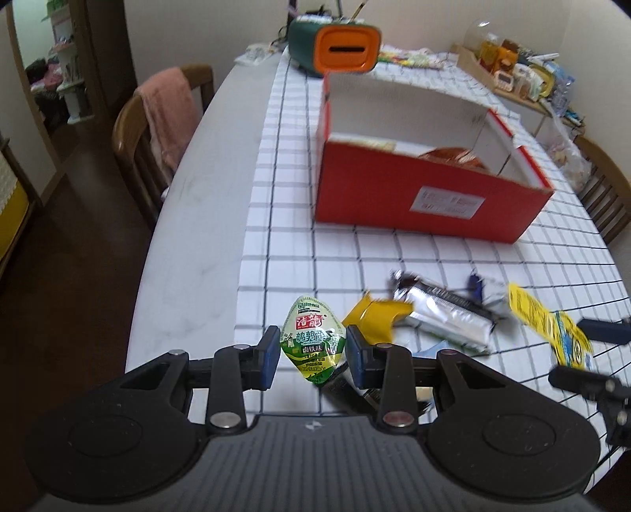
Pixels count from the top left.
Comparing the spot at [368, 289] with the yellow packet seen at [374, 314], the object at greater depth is the spot at [368, 289].
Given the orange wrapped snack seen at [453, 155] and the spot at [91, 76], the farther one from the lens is the spot at [91, 76].
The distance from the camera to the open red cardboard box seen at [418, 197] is 0.29m.
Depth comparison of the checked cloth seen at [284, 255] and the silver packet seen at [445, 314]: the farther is the checked cloth.
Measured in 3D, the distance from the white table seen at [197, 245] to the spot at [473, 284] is 0.31m.
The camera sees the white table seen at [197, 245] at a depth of 0.31m.
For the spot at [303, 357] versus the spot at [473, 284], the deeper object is the spot at [473, 284].
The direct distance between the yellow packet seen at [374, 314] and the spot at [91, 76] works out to 2.91m.
